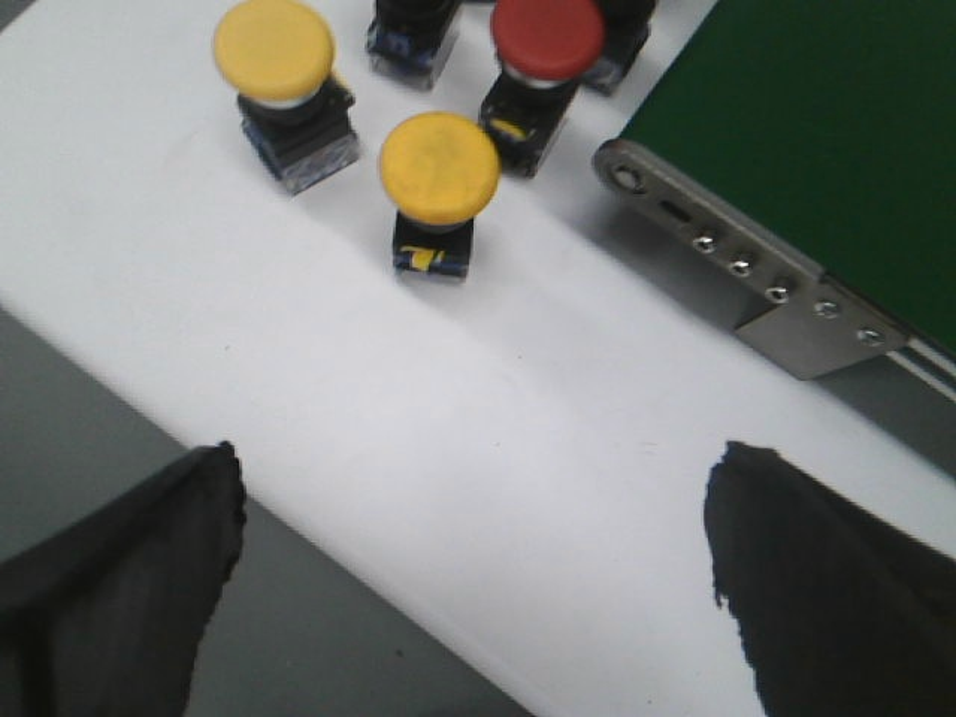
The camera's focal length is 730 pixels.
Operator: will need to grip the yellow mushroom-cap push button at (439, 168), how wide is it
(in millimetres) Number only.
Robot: 33
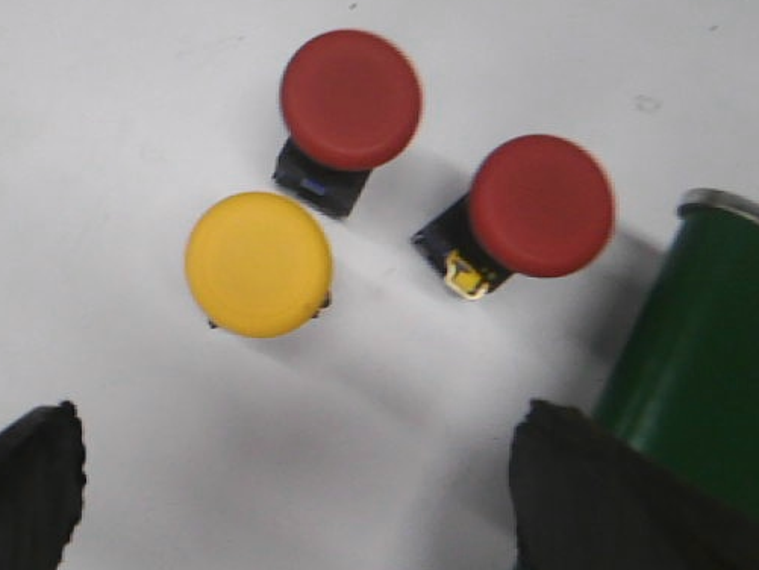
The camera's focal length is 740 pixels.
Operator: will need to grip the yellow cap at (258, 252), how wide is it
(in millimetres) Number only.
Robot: 38
